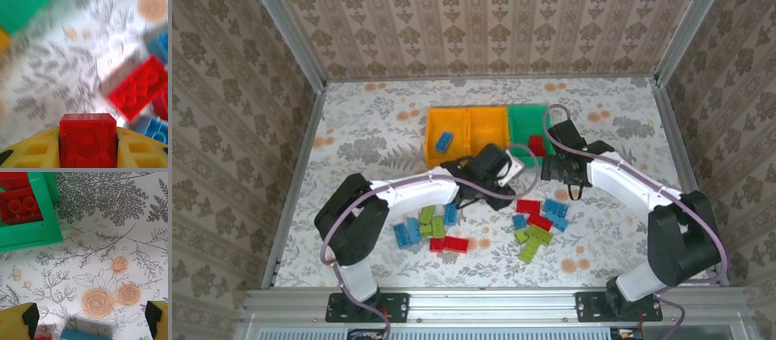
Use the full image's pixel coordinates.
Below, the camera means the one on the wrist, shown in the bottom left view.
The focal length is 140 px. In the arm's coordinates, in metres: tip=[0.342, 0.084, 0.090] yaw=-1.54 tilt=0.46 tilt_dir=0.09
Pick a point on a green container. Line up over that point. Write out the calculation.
Green container: at (19, 237)
Going straight down, the gripper lands at: (93, 286)
Gap right in the picture ≈ -0.069 m
Gap up in the picture ≈ 0.056 m
Picture right, in the arm's axes = (cos(yaw), sin(yaw)) = (cos(-1.54), sin(-1.54)) = (0.031, -1.000)
Picture up, in the arm's axes = (-sin(yaw), cos(yaw)) = (1.000, 0.031)
Move = gap right × picture right + gap up × picture up = -0.069 × (0.031, -1.000) + 0.056 × (1.000, 0.031) = (0.054, 0.071) m
Goal = tip + move = (0.342, 0.084) + (0.054, 0.071) = (0.396, 0.155) m
Length of the move = √(0.054² + 0.071²) = 0.089 m
Lined up before the move (within 0.02 m)? 0.089 ≥ 0.02, so no
